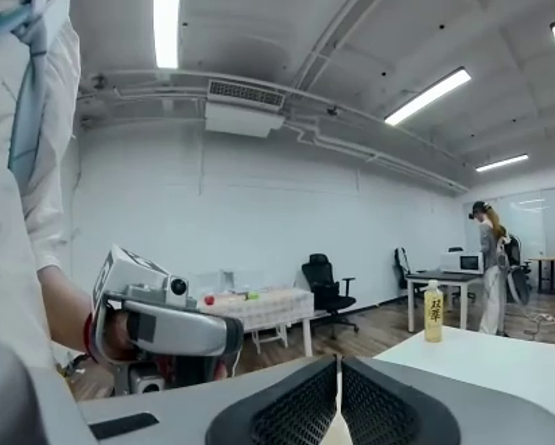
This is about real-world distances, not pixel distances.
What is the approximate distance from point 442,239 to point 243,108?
16.549ft

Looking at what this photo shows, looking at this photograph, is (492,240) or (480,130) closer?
(492,240)

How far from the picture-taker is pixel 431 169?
3.911m

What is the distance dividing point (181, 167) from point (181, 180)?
0.165 metres

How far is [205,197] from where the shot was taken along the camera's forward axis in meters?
2.716

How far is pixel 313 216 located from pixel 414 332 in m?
2.200

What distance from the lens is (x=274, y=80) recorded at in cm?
252.3

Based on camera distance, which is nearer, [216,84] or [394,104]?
[216,84]

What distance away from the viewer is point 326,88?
2.793 metres

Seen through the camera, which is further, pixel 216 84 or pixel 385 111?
pixel 385 111

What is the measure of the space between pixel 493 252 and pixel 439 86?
186.4 centimetres

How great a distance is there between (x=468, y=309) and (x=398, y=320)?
4.128 ft

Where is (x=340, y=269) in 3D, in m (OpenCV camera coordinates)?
(0.977, 0.736, 3.062)

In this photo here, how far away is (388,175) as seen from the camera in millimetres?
3694

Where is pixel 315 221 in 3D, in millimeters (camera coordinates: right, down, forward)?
(573, -17, 3077)

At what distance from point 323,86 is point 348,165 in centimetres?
134.1

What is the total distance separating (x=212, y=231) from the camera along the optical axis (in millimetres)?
2665

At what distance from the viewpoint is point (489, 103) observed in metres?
2.115

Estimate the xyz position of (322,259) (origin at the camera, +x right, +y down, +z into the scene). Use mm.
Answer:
(643, 537, 2879)

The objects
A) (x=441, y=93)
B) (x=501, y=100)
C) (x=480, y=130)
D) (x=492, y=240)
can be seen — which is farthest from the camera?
(x=480, y=130)

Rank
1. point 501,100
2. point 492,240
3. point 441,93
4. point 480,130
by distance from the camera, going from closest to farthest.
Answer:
point 492,240 < point 441,93 < point 501,100 < point 480,130

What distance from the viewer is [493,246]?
1284 mm

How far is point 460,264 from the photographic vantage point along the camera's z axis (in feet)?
5.419
